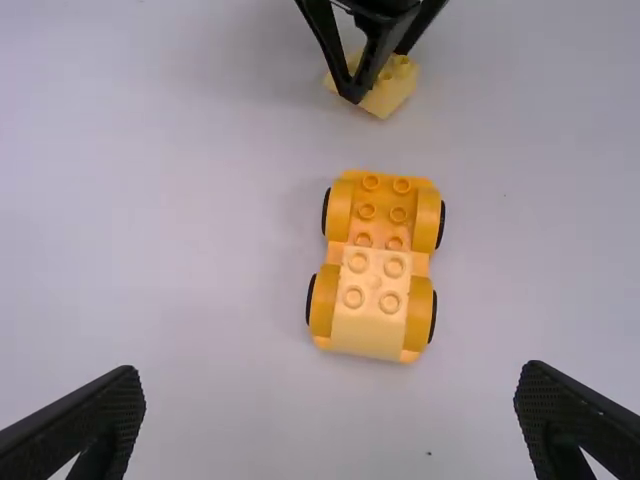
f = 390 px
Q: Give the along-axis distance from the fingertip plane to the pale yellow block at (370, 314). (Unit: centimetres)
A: 7 centimetres
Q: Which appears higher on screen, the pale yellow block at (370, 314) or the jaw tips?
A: the pale yellow block at (370, 314)
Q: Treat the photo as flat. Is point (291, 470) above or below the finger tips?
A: below
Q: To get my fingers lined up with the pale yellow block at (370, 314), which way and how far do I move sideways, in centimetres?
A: right: 2 centimetres
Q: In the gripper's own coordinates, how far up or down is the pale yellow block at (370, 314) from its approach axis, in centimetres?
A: down: 3 centimetres
